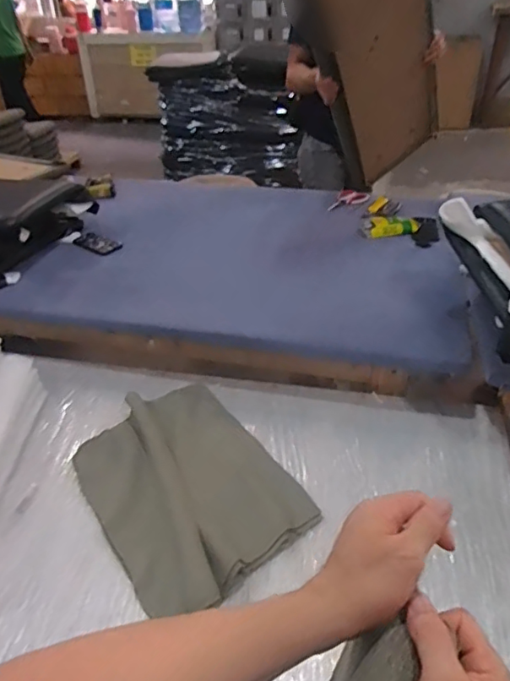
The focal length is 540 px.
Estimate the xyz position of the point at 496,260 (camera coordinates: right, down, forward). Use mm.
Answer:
(498, -164, 1109)

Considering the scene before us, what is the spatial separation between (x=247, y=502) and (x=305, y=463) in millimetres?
168

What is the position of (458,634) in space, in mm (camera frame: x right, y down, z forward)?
(147, 212, 389)

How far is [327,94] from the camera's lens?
167.6 centimetres

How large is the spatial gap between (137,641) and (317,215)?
1633mm

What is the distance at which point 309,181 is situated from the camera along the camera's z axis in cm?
210.6

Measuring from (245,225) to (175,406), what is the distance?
2.884 ft

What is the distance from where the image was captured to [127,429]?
116.7cm

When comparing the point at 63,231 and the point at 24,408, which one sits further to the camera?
the point at 63,231

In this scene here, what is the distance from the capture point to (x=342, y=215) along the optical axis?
5.847 ft

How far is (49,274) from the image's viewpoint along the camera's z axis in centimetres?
147.9

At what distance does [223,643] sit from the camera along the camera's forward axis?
36.4 centimetres

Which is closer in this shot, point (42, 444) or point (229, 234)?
point (42, 444)

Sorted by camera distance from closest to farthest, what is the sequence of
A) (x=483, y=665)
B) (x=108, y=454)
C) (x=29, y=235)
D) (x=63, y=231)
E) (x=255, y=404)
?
(x=483, y=665)
(x=108, y=454)
(x=255, y=404)
(x=29, y=235)
(x=63, y=231)

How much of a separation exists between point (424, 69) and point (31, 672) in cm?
195.1

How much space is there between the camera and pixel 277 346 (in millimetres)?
1301

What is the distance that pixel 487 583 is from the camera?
868mm

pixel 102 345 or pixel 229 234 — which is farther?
pixel 229 234

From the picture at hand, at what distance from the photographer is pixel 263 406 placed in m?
1.24

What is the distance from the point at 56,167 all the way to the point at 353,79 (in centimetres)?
118.7

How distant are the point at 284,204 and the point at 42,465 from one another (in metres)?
1.30

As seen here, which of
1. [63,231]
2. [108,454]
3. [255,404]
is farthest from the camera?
[63,231]

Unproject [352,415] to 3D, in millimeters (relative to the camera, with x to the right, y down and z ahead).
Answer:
(219, 168, 1210)
